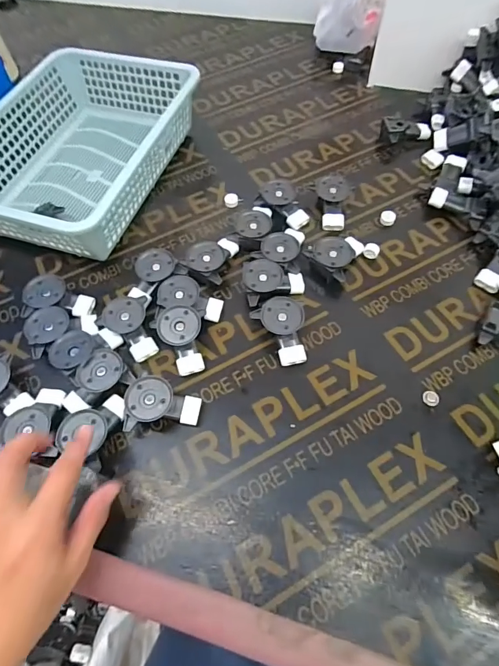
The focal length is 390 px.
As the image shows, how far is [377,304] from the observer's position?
0.431 meters

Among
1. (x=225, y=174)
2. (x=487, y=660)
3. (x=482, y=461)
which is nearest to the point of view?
(x=487, y=660)

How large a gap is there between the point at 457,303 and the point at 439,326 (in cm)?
3.9

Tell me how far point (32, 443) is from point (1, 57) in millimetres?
691

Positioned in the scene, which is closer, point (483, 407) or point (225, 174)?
point (483, 407)

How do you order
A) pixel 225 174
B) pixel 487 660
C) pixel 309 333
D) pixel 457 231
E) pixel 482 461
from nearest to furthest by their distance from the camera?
pixel 487 660, pixel 482 461, pixel 309 333, pixel 457 231, pixel 225 174

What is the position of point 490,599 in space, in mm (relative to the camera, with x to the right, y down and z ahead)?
(182, 202, 299)

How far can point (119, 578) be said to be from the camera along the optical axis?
0.304 m

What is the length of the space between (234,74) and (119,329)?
0.508 meters

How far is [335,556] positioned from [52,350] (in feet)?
1.030

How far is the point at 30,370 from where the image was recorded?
0.404 m

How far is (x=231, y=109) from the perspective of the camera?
614 mm

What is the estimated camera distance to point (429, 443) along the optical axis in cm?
35.6

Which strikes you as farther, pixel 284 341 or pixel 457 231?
pixel 457 231

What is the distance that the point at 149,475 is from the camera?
352 mm

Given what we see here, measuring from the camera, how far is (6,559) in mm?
246

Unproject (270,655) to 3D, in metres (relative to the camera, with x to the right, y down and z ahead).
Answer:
(0.015, 0.228, 0.279)

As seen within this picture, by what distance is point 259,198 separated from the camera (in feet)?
1.605

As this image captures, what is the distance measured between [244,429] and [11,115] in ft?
1.647

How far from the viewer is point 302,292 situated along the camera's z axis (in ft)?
1.424

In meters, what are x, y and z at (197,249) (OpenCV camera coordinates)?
(-0.058, -0.093, 0.440)

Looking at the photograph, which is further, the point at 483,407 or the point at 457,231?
the point at 457,231

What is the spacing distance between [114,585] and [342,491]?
19.4 cm
